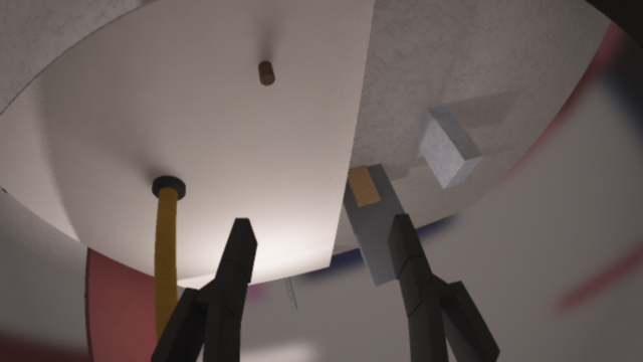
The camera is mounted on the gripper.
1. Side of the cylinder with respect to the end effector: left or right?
left
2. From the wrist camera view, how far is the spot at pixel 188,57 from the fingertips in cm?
32.5cm
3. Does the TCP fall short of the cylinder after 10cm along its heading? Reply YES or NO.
YES
